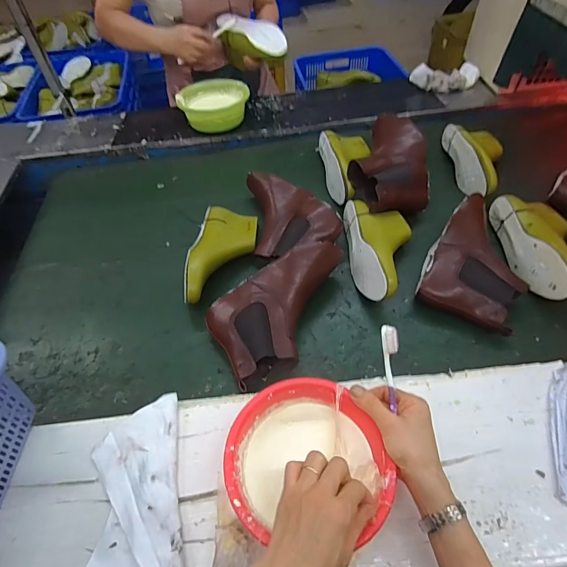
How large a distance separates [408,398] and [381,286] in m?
0.220

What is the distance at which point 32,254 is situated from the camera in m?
0.828

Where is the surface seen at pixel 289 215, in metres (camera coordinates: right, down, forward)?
(0.012, -0.138, 0.777)

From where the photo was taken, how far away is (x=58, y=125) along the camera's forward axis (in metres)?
1.136

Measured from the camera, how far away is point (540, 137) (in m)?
1.061

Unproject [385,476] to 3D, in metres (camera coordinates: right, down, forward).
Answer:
(0.115, 0.218, 0.408)

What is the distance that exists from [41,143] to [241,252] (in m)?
0.766

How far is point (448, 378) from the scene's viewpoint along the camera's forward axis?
54.7cm

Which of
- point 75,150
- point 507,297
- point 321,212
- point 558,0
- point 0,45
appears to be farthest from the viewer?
point 0,45

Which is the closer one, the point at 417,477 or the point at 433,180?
the point at 417,477

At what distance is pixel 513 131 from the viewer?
1.152m

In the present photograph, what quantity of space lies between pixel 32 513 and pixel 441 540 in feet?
1.616

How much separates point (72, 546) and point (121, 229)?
0.634 meters

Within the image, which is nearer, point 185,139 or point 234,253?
point 234,253

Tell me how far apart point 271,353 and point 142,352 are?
0.243m

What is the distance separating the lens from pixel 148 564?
405 millimetres

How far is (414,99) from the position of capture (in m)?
1.142

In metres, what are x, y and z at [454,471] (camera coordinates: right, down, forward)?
(0.219, 0.243, 0.467)

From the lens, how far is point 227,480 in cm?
40.3

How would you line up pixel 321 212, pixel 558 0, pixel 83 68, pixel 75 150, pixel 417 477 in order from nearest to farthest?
pixel 417 477
pixel 321 212
pixel 558 0
pixel 75 150
pixel 83 68

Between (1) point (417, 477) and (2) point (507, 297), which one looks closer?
(1) point (417, 477)

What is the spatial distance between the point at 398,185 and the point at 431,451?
53.6cm

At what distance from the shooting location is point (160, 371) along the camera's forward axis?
2.024 feet
